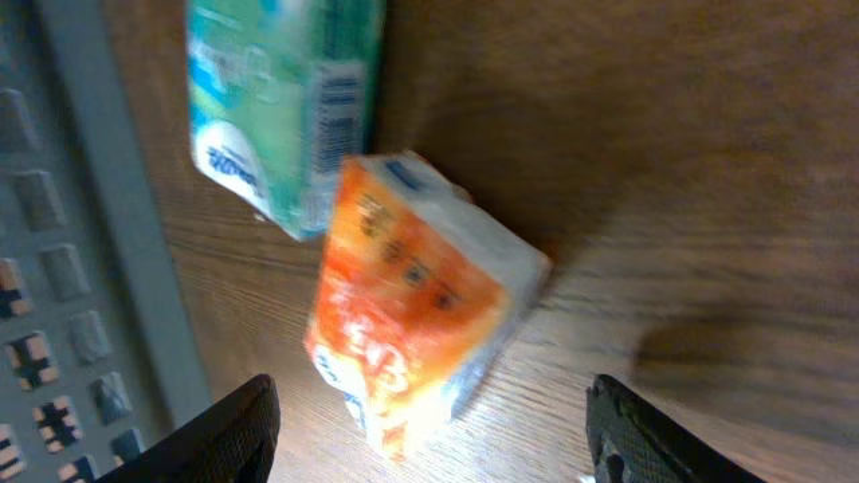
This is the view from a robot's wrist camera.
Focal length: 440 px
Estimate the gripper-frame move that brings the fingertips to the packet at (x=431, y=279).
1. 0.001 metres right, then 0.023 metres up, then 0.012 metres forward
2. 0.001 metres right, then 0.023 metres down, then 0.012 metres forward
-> 1
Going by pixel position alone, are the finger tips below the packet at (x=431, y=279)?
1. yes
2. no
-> 1
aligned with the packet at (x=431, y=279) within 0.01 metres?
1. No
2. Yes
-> 1
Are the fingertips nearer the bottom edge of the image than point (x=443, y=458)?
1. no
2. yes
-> 1
